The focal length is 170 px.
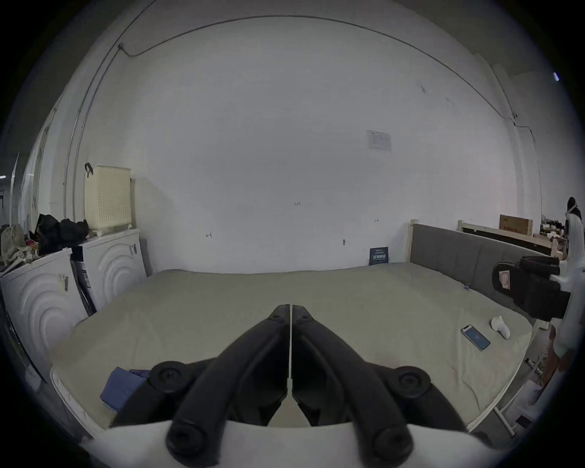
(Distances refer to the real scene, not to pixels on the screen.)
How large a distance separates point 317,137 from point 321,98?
35.1cm

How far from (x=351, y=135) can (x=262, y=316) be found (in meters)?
1.297

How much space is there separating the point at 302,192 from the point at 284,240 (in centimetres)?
35.6

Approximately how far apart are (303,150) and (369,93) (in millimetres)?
850

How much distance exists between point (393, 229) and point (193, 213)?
5.042ft

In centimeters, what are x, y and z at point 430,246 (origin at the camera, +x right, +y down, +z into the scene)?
(96.0, 7.9, 95.6)

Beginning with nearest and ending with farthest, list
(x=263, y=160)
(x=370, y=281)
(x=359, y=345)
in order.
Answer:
1. (x=359, y=345)
2. (x=370, y=281)
3. (x=263, y=160)

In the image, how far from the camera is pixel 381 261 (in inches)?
49.98

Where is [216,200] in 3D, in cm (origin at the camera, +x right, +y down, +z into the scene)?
(-53.3, -23.5, 111.3)

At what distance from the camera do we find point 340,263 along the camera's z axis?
1250mm

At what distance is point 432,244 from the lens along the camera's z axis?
93.8 centimetres

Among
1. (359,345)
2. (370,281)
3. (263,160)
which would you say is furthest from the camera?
(263,160)

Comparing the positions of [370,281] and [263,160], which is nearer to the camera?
[370,281]

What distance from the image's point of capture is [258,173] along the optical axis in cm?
110.7

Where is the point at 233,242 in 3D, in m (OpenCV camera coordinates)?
(-0.413, 0.052, 1.166)

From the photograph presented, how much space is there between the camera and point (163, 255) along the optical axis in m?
1.139

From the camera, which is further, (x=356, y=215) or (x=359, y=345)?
(x=356, y=215)

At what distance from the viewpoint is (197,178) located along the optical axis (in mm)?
1074

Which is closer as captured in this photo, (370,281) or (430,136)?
(370,281)

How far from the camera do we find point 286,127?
1.067m

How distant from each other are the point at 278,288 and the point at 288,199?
586 mm

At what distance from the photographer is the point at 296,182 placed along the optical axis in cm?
113.8

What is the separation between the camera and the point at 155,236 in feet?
3.647
